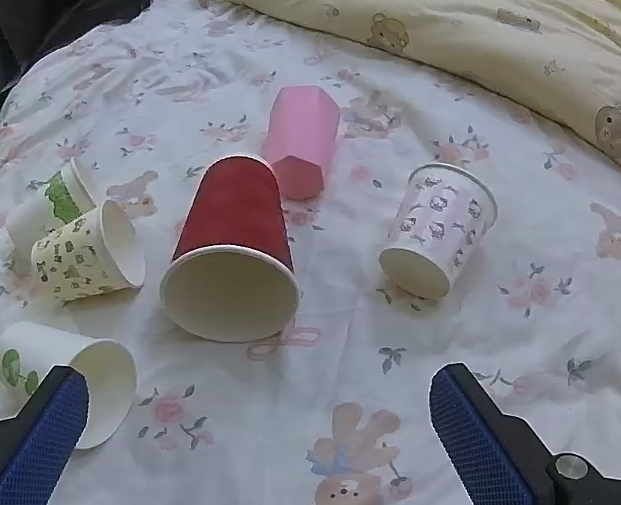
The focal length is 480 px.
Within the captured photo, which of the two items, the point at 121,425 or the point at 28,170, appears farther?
the point at 28,170

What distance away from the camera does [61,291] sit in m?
0.320

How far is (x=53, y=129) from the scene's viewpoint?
0.514m

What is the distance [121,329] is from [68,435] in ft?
0.800

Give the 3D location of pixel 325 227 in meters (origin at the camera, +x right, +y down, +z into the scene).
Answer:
(0.012, -0.020, 0.378)

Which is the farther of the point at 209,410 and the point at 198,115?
the point at 198,115

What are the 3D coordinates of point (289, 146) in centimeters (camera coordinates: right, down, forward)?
(-1.7, -8.7, 38.1)

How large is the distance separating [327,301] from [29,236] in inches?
9.83

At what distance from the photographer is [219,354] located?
312 mm

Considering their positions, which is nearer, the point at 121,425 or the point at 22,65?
the point at 121,425

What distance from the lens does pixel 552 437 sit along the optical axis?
0.783ft

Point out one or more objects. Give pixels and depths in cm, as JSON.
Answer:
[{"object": "panda-print cup", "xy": [89, 254], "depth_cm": 30.8}, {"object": "green-leaf cup", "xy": [49, 203], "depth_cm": 34.6}, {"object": "red ribbed cup", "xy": [235, 240], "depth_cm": 27.2}, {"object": "small pink-patterned cup", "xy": [435, 226], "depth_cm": 29.5}, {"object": "pink cup", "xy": [300, 140], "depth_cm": 38.5}]

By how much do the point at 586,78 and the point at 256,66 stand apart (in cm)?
39.0

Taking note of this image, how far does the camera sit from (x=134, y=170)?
1.484 ft

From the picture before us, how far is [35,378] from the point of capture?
237 mm

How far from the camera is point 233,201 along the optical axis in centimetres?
30.7

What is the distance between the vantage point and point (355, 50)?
559mm

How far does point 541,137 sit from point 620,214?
0.111m
